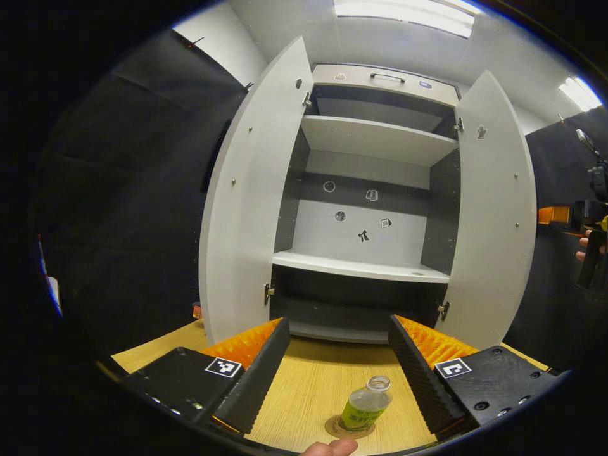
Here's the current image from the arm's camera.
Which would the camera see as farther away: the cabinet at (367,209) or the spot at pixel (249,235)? the cabinet at (367,209)
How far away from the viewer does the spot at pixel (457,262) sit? 36.9 cm
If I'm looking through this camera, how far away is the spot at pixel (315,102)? 57.7 cm
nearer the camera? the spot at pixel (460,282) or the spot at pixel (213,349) the spot at pixel (213,349)
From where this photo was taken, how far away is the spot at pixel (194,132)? 75.3 cm
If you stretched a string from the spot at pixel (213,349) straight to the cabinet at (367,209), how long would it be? 66.6 cm
